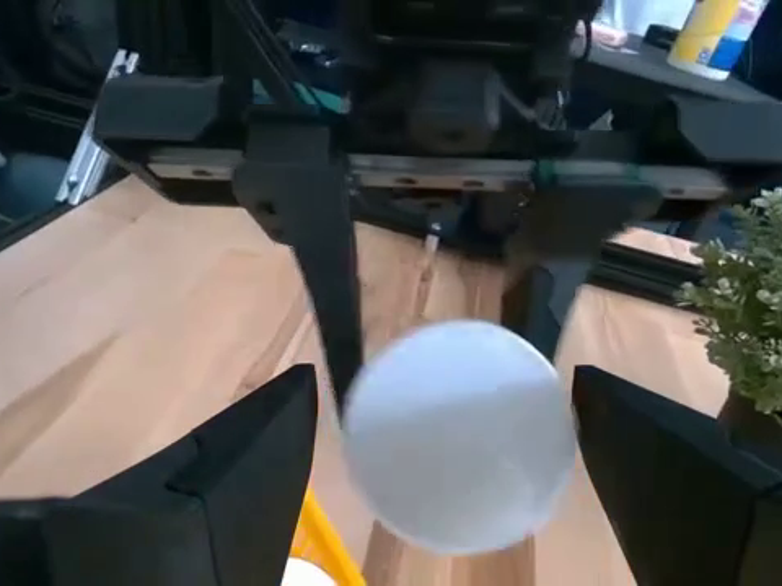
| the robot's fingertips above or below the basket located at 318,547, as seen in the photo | above |
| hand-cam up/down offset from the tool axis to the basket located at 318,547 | 10.4 cm down |
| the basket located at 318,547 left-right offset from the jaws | 4.3 cm left |
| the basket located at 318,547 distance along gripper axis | 5.8 cm |
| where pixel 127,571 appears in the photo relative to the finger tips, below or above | below |
